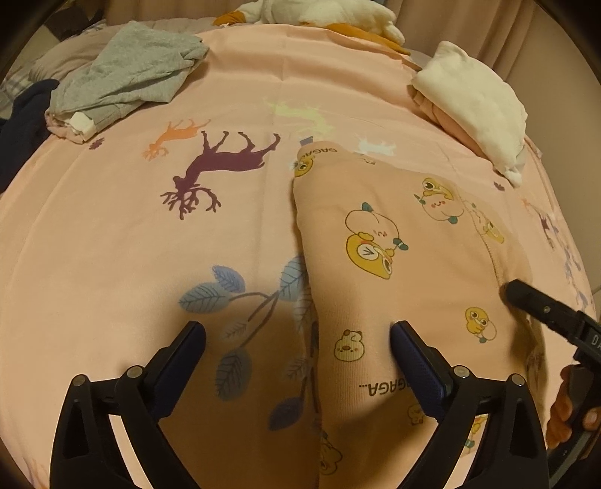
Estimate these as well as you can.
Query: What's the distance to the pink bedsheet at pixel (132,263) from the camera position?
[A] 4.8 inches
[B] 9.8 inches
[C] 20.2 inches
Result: A
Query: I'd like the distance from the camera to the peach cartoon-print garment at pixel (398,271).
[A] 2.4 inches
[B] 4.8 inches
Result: B
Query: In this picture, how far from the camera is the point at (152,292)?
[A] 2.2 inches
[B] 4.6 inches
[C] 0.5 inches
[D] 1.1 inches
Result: B
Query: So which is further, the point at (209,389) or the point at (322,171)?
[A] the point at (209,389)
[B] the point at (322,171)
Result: B
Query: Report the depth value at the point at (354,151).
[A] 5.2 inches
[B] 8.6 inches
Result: B
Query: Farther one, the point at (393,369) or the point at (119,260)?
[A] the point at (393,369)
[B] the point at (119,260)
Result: B
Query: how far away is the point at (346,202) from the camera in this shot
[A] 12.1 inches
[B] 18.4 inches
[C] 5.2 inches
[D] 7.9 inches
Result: C
